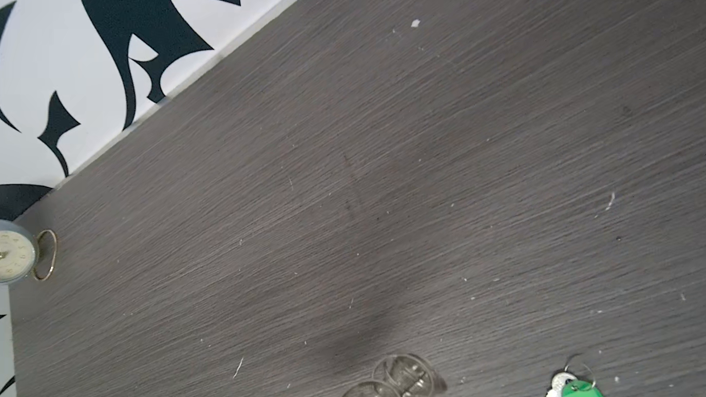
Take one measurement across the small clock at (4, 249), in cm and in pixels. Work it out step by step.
Physical size ≈ 8.5 cm
Edge pixels: (4, 220), (4, 283)
Size in the image = 283 - 220 = 63 px
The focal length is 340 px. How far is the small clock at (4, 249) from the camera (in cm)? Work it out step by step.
Depth = focal length * physical size / size in the image = 340 * 8.5 / 63 = 45.9 cm
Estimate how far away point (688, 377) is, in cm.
21.3
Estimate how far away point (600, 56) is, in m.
0.253
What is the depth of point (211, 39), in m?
0.441
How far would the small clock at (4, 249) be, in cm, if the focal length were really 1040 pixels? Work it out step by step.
Depth = focal length * physical size / size in the image = 1040 * 8.5 / 63 = 140.3 cm
